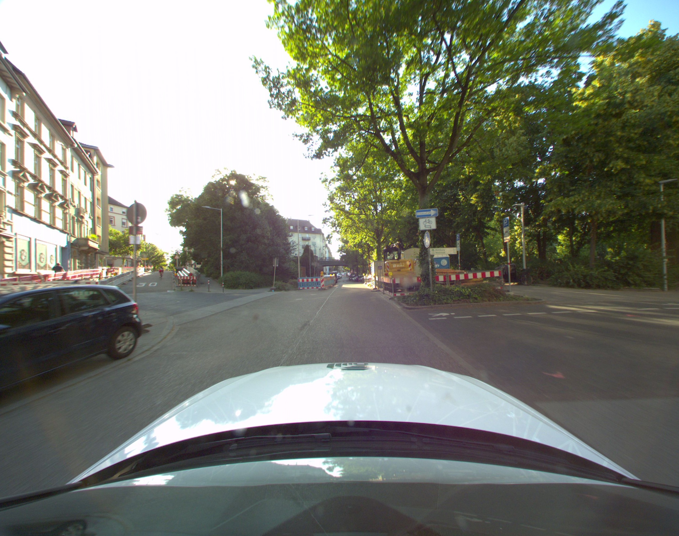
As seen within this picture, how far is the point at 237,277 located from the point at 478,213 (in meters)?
20.4

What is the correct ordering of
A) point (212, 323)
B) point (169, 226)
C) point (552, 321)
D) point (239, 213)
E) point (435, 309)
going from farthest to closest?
point (169, 226)
point (239, 213)
point (435, 309)
point (212, 323)
point (552, 321)

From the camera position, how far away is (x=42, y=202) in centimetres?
2291

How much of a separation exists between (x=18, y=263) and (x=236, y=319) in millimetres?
23579

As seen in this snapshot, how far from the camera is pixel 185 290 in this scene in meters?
20.5

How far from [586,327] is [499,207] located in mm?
12625

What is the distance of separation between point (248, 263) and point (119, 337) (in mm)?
22163

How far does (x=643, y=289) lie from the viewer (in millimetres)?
11938

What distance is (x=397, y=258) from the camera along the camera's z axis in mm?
15734

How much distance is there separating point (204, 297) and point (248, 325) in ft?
32.0

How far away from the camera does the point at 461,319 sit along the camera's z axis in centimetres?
694

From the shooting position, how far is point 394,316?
7.76 meters

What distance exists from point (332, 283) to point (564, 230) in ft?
71.7

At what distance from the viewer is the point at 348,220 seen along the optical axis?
27518 millimetres

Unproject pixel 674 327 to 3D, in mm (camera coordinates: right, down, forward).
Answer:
(6859, 1248, 5277)

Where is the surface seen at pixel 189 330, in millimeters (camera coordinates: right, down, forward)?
(-4229, 1730, 6950)

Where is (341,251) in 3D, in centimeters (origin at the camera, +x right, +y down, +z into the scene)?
(-50, -353, 5911)

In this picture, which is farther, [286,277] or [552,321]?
[286,277]

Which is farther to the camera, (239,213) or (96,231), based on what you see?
(96,231)

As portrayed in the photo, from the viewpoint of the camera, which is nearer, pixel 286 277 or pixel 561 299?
pixel 561 299

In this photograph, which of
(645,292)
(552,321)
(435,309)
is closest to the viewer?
(552,321)

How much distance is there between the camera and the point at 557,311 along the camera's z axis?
24.0ft

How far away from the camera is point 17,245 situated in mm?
19093
